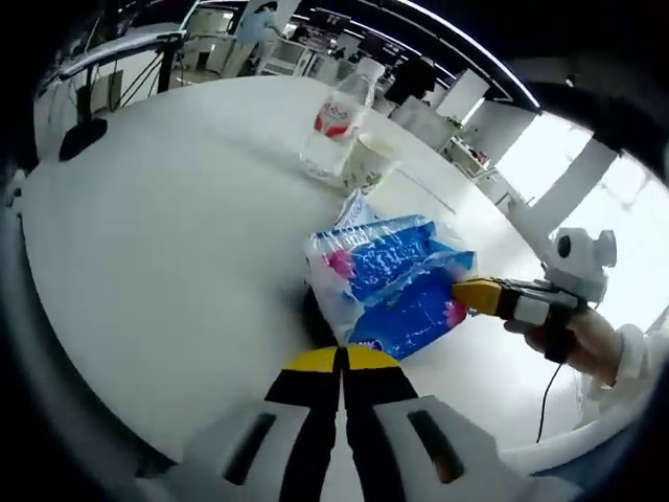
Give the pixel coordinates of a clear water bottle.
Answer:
(337, 120)

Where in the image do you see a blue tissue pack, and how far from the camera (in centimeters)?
[392,284], 15.5 centimeters

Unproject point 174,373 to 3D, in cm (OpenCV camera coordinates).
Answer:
(-11.2, 8.3, 9.6)

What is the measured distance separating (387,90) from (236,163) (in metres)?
2.718

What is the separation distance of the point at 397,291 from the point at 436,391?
13.4 cm

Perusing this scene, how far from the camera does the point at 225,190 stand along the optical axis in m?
0.211

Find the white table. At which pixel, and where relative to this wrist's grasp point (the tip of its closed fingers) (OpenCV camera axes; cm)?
[157, 240], offset (-15.8, -5.8, 1.7)

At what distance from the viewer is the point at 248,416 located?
0.049m

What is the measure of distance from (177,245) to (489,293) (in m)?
0.270

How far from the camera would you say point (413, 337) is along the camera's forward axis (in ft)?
0.506

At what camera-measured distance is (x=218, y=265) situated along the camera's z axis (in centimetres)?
16.2

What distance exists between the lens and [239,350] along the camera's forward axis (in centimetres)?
13.2

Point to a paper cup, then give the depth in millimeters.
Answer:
(366,167), 264 millimeters

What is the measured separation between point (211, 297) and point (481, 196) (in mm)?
1137

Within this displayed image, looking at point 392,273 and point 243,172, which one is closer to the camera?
point 392,273

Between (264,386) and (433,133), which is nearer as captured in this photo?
(264,386)

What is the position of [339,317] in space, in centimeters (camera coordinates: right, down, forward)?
(-0.2, 4.2, 13.2)

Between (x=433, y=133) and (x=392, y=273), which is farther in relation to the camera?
(x=433, y=133)

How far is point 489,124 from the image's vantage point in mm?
3918

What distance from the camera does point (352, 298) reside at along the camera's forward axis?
0.131 m

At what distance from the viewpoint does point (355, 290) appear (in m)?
0.146
